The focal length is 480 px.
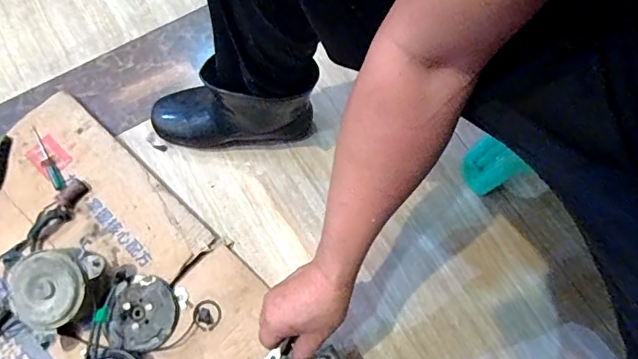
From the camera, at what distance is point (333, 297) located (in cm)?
46.9

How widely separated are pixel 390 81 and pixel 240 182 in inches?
17.06

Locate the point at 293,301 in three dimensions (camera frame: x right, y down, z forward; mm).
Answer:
(-25, 119, 471)

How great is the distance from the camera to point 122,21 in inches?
33.07

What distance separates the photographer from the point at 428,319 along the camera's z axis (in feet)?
2.228

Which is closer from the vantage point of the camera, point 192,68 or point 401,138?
point 401,138

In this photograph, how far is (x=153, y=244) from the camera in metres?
0.696

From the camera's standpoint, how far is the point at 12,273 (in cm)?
62.0

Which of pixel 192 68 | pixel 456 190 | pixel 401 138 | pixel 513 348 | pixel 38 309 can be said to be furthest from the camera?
pixel 192 68

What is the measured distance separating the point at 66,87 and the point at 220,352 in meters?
0.501

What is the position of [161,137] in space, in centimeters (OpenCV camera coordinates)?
(-24.9, -6.7, 75.6)

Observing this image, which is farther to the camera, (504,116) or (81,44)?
(81,44)

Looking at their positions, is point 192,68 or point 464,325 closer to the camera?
point 464,325

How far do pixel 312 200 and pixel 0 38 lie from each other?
60.7 cm

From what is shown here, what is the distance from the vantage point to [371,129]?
0.380 m

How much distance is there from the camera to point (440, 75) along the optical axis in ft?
1.173

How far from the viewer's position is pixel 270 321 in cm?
48.0

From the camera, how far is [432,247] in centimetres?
71.3

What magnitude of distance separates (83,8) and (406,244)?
0.685 m

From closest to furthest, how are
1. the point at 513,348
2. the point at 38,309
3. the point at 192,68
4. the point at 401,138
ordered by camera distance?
the point at 401,138 < the point at 38,309 < the point at 513,348 < the point at 192,68

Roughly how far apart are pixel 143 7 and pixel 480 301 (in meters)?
0.749

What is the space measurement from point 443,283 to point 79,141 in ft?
1.932

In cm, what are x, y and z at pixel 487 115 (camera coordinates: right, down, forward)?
(14.3, -5.4, 40.8)
